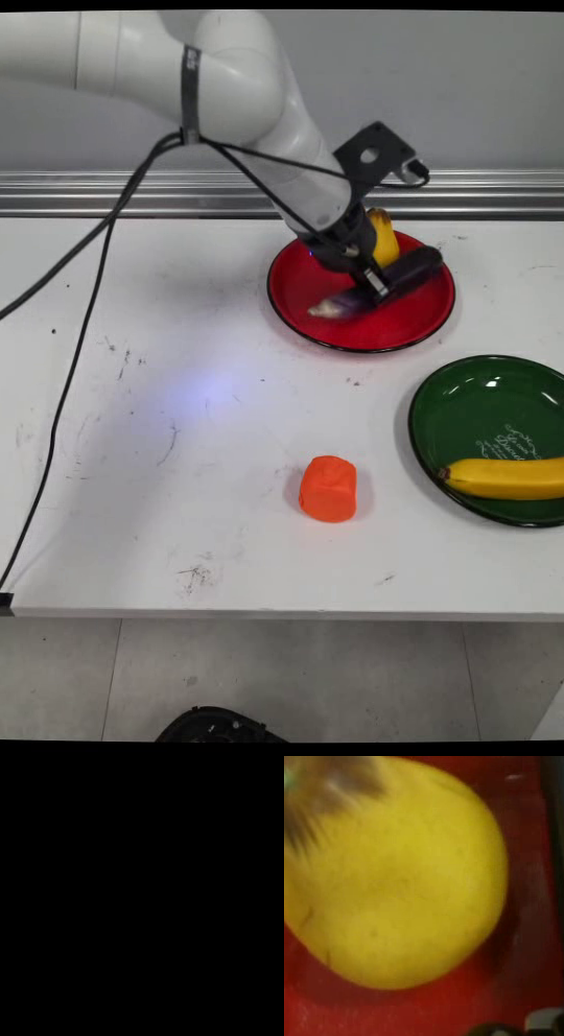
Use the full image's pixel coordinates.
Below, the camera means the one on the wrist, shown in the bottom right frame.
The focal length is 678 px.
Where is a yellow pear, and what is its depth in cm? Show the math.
Pixel: (382, 881)
Edge pixels: (291, 932), (454, 776)
Apparent size = √((454 − 291)² + (932 − 776)²) = 226 px
Actual size ≈ 7.0 cm
Distance from the camera = focal length × actual size / apparent size = 678 × 7.0 / 226 = 21.0 cm
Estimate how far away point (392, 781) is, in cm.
19.5
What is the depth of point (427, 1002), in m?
0.244
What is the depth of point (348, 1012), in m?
0.244
